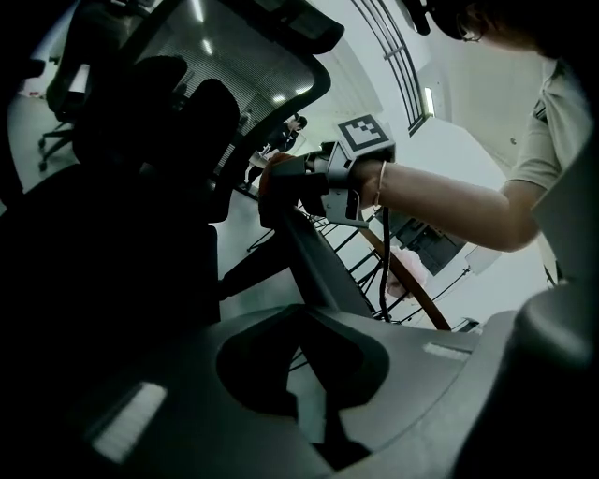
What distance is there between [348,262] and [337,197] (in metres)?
2.334

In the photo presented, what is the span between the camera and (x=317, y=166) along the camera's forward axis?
0.190 meters

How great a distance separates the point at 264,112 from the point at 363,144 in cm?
27.3

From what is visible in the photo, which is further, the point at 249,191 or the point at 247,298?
the point at 249,191

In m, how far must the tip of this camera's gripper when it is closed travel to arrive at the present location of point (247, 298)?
0.816

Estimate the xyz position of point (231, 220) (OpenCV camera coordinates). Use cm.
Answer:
(-62.4, -15.5, 122.6)

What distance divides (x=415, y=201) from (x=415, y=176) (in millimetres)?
31

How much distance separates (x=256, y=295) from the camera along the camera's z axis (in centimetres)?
85.7

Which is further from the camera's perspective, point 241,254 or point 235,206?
point 235,206

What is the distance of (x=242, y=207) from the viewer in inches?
61.06

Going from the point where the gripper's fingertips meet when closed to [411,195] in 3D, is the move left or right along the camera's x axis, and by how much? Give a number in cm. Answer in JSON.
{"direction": "right", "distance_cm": 12.7}

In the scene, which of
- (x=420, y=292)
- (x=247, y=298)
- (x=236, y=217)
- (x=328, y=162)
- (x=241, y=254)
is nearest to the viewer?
(x=328, y=162)

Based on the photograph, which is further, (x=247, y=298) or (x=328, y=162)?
(x=247, y=298)

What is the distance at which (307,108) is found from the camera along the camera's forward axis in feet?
11.164

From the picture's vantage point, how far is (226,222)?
1.160 metres

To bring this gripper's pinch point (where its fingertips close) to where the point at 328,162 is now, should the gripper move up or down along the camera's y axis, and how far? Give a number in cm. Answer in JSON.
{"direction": "up", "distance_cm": 15.9}

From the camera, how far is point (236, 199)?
1553 millimetres

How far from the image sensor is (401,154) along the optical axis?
2.090 m

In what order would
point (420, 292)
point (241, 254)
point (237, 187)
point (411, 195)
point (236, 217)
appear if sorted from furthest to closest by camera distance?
point (237, 187) > point (236, 217) > point (241, 254) > point (420, 292) > point (411, 195)

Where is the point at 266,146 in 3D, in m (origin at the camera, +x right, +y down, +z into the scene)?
(-0.405, -1.120, 1.540)

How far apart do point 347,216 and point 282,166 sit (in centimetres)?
13.1

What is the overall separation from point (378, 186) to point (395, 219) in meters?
1.878

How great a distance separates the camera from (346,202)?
0.589ft

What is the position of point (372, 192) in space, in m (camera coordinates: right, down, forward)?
(0.096, -0.059, 0.170)

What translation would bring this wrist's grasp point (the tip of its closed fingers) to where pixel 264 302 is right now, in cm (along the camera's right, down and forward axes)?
(-23.4, 37.4, 74.5)

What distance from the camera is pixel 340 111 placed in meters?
2.662

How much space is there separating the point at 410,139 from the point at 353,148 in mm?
3339
